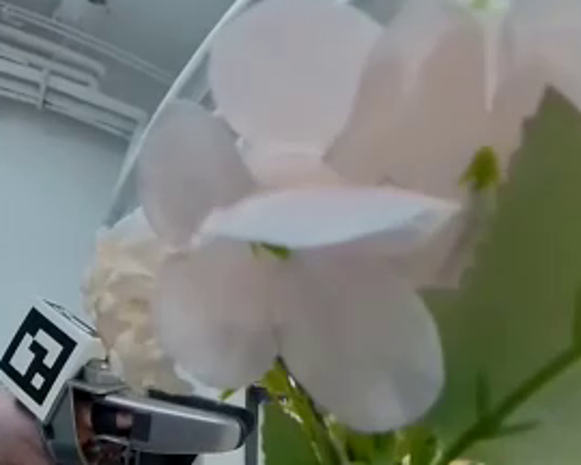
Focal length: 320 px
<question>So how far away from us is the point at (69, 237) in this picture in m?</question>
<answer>2.22 m.</answer>
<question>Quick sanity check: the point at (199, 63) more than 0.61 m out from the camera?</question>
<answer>Yep.</answer>
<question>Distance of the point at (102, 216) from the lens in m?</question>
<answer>2.40 m.</answer>
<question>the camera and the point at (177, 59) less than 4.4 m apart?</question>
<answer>Yep.</answer>
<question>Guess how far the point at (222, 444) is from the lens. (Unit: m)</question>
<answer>0.19 m.</answer>
